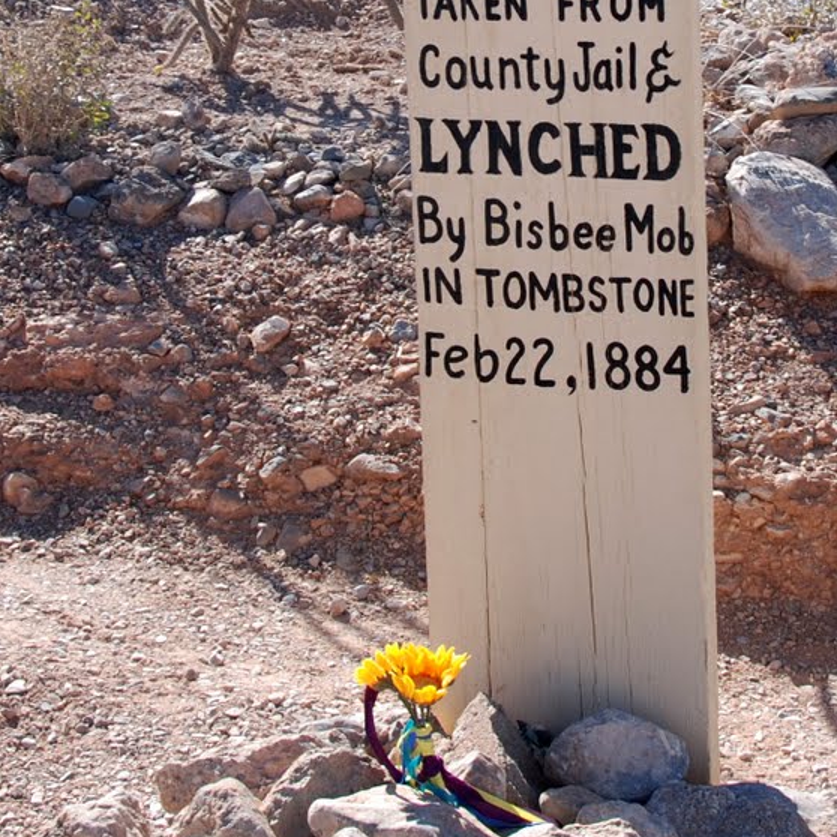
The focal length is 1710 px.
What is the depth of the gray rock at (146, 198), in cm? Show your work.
Edges: (110, 199), (183, 199)
Physical size ≈ 25.8 cm
Size in the image = 183 - 110 = 73 px
Depth = focal length * physical size / size in the image = 1710 * 25.8 / 73 = 604.4 cm
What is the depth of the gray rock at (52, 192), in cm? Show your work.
Edges: (25, 191), (73, 191)
Physical size ≈ 16.9 cm
Size in the image = 73 - 25 = 48 px
Depth = focal length * physical size / size in the image = 1710 * 16.9 / 48 = 602.1 cm
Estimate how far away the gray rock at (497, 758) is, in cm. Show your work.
Edges: (450, 731), (539, 802)
Physical size ≈ 22.5 cm
Size in the image = sqrt((539 - 450)^2 + (802 - 731)^2) = 114 px
Depth = focal length * physical size / size in the image = 1710 * 22.5 / 114 = 337.5 cm
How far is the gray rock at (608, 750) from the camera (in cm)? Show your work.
Edges: (555, 737), (685, 777)
Physical size ≈ 26.6 cm
Size in the image = sqrt((685 - 555)^2 + (777 - 737)^2) = 136 px
Depth = focal length * physical size / size in the image = 1710 * 26.6 / 136 = 334.5 cm
